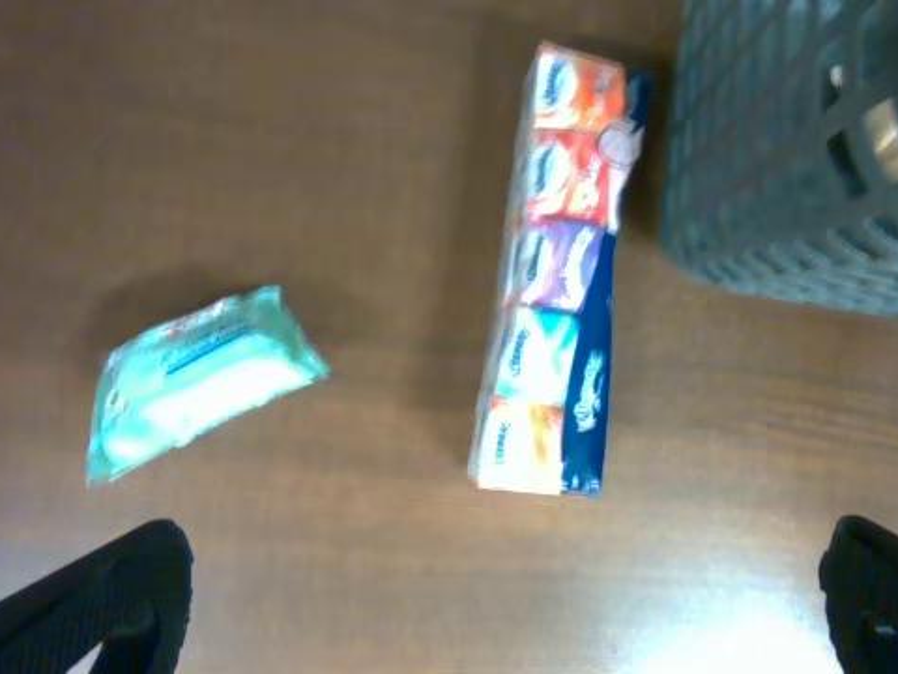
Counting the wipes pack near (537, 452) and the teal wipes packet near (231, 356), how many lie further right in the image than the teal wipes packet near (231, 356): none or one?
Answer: one
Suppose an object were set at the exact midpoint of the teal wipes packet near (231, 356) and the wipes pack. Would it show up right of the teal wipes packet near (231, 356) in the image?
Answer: yes
